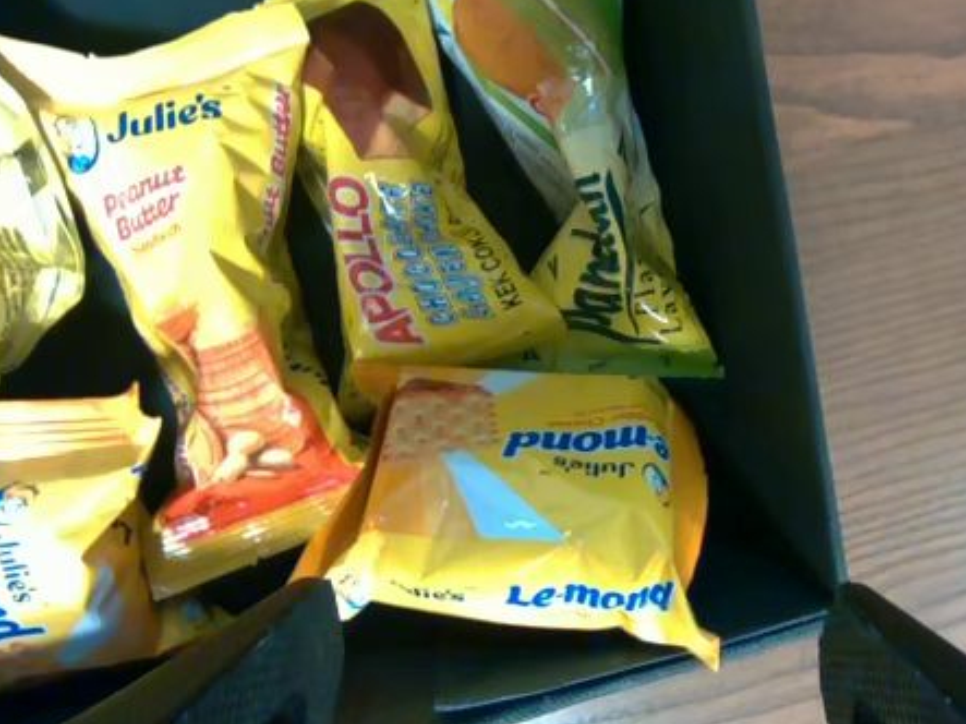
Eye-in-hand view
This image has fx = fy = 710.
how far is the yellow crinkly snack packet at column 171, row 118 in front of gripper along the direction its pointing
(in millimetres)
approx. 80 mm

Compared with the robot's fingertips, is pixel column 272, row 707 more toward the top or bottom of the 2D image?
bottom

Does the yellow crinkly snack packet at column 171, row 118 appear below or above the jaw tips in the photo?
above

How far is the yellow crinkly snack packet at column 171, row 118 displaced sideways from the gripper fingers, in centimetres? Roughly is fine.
left by 8 cm

